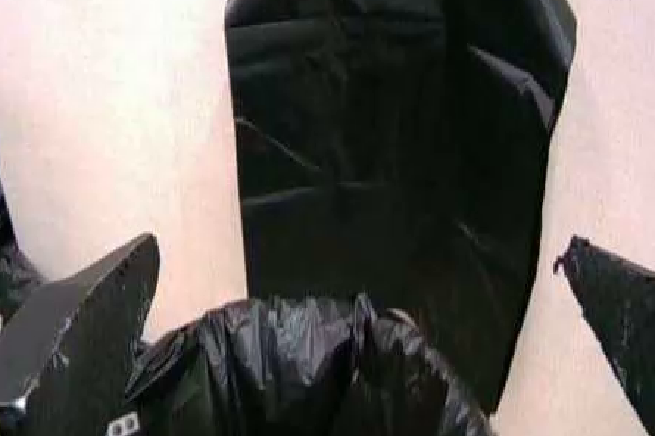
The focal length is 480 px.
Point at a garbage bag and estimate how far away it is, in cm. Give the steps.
Pixel: (399, 44)
Endpoints: (233, 102), (545, 156)
Size in pixels = sqrt((545 - 233)**2 + (156 - 102)**2) = 317 px
Physical size ~ 25.2 cm
Depth = focal length * physical size / size in pixels = 480 * 25.2 / 317 = 38.2 cm
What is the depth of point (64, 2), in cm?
55.8
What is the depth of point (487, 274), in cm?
40.3
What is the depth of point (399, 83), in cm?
42.1
